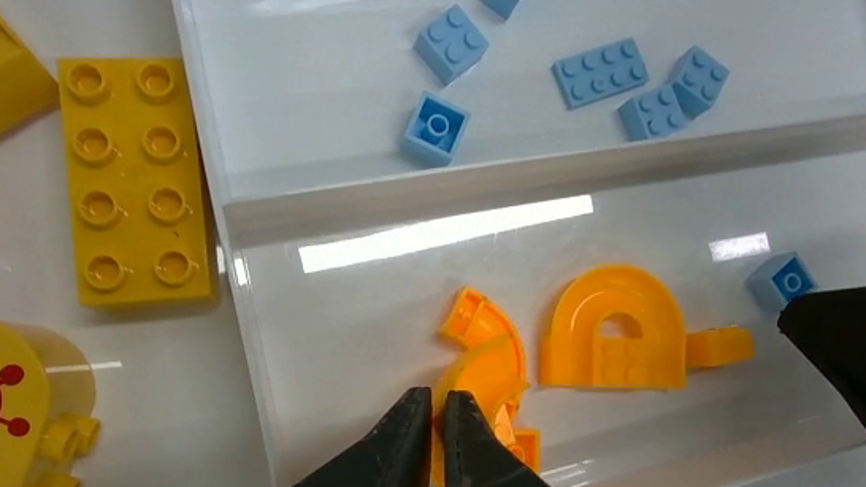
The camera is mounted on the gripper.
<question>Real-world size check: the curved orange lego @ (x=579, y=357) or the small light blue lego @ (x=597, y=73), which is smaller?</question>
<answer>small light blue lego</answer>
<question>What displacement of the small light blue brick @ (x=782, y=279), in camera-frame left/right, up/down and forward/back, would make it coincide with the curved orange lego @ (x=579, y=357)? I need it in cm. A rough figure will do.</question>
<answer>left by 7, down by 3 and back by 2</answer>
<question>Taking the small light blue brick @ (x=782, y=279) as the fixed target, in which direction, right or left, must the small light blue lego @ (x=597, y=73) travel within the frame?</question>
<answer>right</answer>
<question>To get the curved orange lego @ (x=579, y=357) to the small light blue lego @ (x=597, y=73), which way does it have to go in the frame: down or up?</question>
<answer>up</answer>
